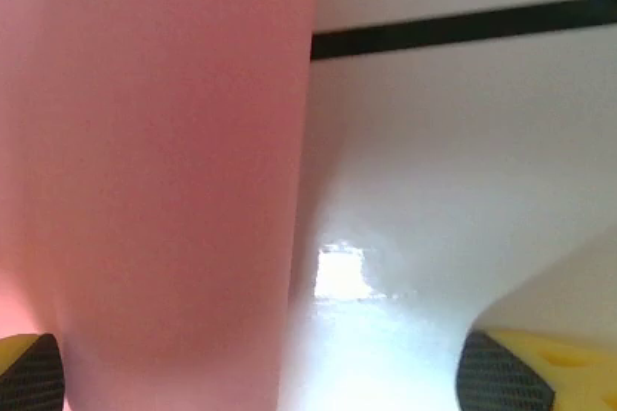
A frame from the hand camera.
Q1. Give the lateral move that would center the gripper on the paper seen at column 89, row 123. Answer in cm.
A1. left by 2.8

Q2. i need the depth for the paper
Answer in cm. Just the number.
A2. 9.5

Q3. wrist camera vertical offset from the gripper axis to the paper
Answer in cm.
A3. up by 3.3

